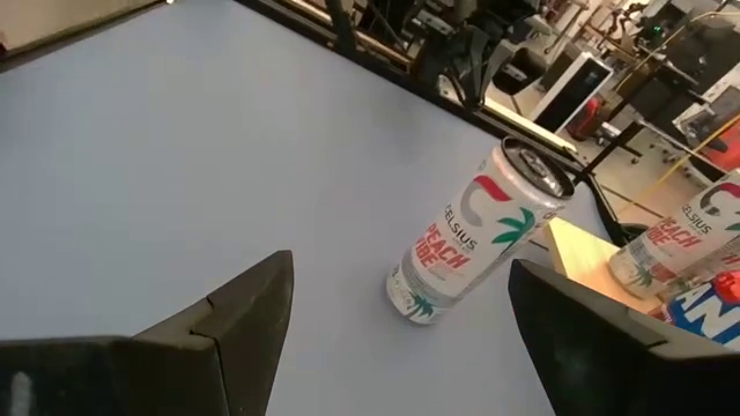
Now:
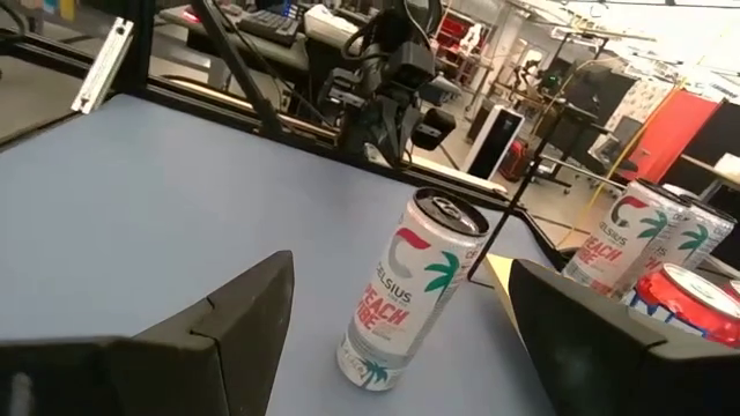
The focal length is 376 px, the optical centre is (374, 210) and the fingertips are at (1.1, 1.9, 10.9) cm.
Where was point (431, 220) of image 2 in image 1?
[517, 173]
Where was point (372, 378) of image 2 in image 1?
[418, 311]
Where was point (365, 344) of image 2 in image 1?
[419, 280]
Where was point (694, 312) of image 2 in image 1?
out of view
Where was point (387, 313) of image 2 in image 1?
[448, 256]
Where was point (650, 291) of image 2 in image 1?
[730, 289]
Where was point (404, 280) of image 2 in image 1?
[472, 227]
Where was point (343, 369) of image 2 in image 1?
[391, 297]
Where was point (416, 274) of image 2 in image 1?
[487, 224]
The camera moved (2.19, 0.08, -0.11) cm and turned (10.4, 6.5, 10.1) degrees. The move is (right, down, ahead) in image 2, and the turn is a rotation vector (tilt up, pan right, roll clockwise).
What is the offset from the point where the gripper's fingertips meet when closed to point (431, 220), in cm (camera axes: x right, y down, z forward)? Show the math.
Match in image 1: (517, 173)
Lens distortion: small
Without the rotation = (517, 173) rotated by (-10.4, -6.5, -10.1) degrees = (467, 221)
Parallax in x = 467 − 431 = 36 px
Pixels from centre = 467 − 374 = 93 px
Depth = (focal length × move right − pixels from centre × move ahead) / parallax = (376 × 2.19 − 93 × (-0.11)) / 36 = (823.44 − (-10.23)) / 36 = 833.67 / 36 = 23.2 cm
Right of the camera = (x − centre x) × depth / focal length = (431 − 374) × 23.2 / 376 = 3.5 cm
Down from the camera = (y − centre y) × depth / focal length = (220 − 210) × 23.2 / 376 = 0.6 cm
Offset = (right, down, depth) − fingertips = (3.5, 0.6, 23.2) − (1.1, 1.9, 10.9) = (2.4, -1.3, 12.3) cm
Between the fingers? no
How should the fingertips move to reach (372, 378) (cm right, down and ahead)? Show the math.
Match in image 1: (418, 311)
Lens distortion: small
Without the rotation = (418, 311) rotated by (-10.4, -6.5, -10.1) degrees = (401, 381)
Parallax in x = 401 − 372 = 29 px
Pixels from centre = 401 − 374 = 27 px
Depth = (focal length × move right − pixels from centre × move ahead) / parallax = (376 × 2.19 − 27 × (-0.11)) / 29 = (823.44 − (-2.97)) / 29 = 826.41 / 29 = 28.5 cm
Right of the camera ≈ -0.1 cm
Down from the camera ≈ 12.9 cm
Offset = (right, down, depth) − fingertips = (-0.1, 12.9, 28.5) − (1.1, 1.9, 10.9) = (-1.2, 11.0, 17.6) cm
Between the fingers? no
